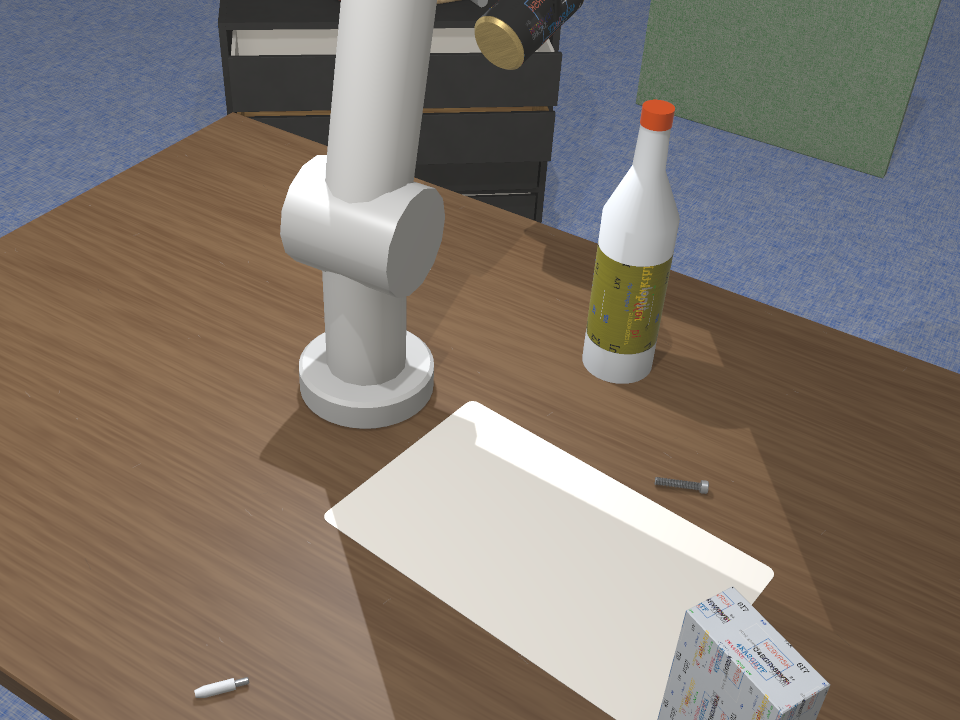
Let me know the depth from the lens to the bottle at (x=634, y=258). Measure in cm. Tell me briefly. Roughly 107.5 cm.
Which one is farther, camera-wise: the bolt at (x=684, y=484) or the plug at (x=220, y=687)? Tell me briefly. The bolt is the farther one.
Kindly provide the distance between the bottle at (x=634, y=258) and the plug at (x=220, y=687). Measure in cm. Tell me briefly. Close to 54.4 cm.
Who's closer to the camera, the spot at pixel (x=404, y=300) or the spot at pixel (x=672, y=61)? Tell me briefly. Going with the spot at pixel (x=404, y=300).
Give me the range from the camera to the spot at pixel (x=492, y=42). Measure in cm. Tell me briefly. The camera is 117.9 cm from the spot at pixel (x=492, y=42).
